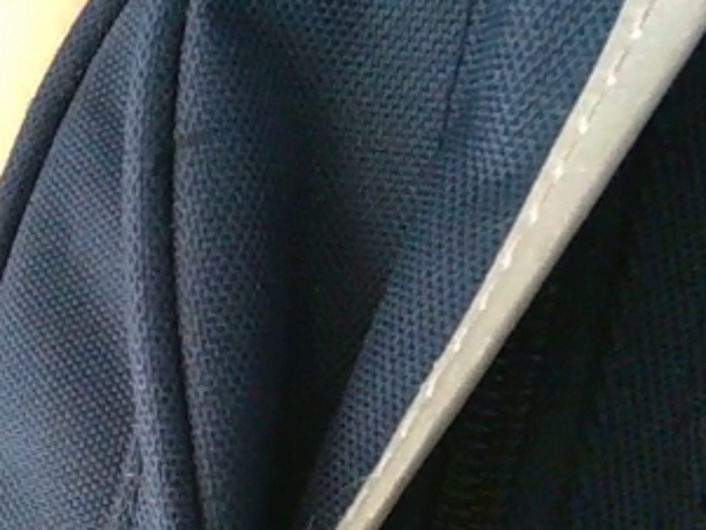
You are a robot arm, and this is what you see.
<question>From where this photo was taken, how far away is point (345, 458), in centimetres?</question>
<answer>7.8 cm</answer>
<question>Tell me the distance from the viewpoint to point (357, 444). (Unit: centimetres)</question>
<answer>7.8 cm</answer>
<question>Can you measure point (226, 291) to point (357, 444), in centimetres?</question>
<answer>1.8 cm</answer>
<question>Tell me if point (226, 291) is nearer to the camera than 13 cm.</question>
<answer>yes</answer>
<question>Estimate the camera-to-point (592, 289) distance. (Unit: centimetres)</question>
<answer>9.6 cm</answer>
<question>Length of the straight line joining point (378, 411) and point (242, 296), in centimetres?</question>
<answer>1.7 cm</answer>
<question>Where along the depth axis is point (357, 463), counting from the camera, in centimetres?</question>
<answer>7.7 cm</answer>
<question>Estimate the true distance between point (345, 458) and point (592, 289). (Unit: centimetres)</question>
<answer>3.3 cm</answer>
